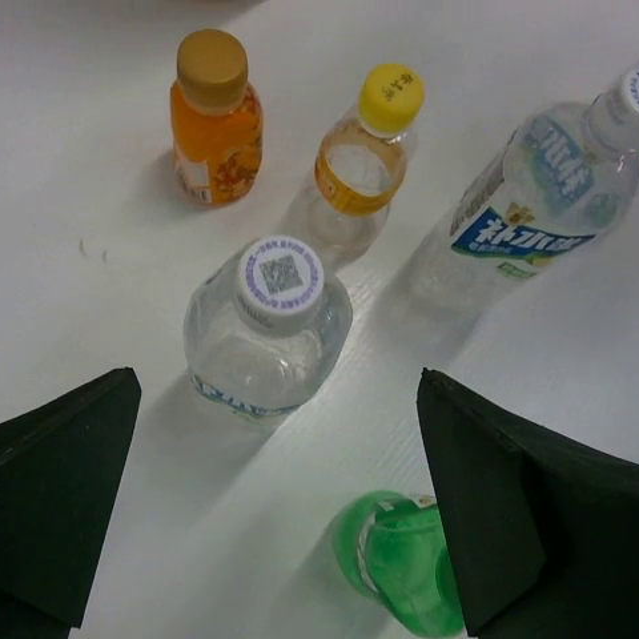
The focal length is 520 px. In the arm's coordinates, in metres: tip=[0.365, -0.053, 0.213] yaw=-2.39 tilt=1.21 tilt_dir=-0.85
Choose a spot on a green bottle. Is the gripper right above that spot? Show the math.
Green bottle: pixel (392, 566)
Where the gripper would land: (260, 453)
Gap right in the picture ≈ 0.056 m
Gap up in the picture ≈ -0.058 m
Picture right, in the arm's axes = (cos(yaw), sin(yaw)) = (cos(-2.39), sin(-2.39)) = (-0.731, -0.683)
Picture up, in the arm's axes = (-sin(yaw), cos(yaw)) = (0.683, -0.731)
Move = gap right * picture right + gap up * picture up = 0.056 * (-0.731, -0.683) + (-0.058) * (0.683, -0.731) = (-0.081, 0.004) m
Target = tip + move = (0.365, -0.053) + (-0.081, 0.004) = (0.284, -0.049) m
Distance to move = sqrt((-0.081)^2 + 0.004^2) = 0.081 m
Lined up (within 0.02 m)? 0.081 >= 0.02, so no
